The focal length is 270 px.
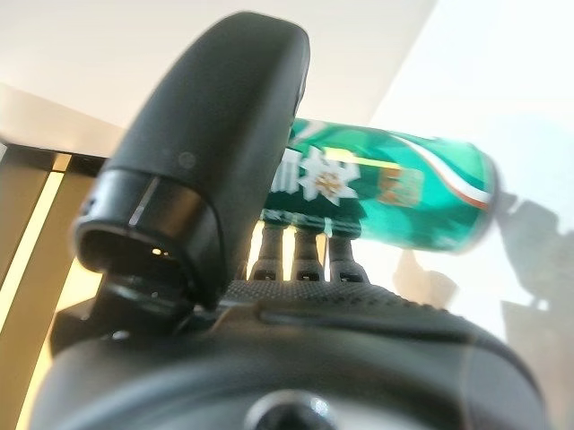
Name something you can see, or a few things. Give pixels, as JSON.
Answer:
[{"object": "can", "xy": [395, 189]}]

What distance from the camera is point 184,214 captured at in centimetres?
4.4

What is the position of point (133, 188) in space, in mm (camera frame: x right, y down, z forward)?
(-22, -4, 45)

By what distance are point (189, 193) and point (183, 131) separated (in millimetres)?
13

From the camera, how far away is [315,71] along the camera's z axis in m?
0.276

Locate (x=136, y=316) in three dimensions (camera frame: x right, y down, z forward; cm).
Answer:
(-2.4, 1.9, 5.1)

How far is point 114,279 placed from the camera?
52 mm

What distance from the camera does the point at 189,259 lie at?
45 mm

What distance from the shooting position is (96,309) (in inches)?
2.02

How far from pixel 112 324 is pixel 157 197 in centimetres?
2.7

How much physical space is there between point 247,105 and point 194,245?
0.032m

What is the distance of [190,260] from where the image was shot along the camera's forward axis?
0.045m

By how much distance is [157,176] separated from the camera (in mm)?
46

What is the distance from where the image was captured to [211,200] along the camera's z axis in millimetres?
47
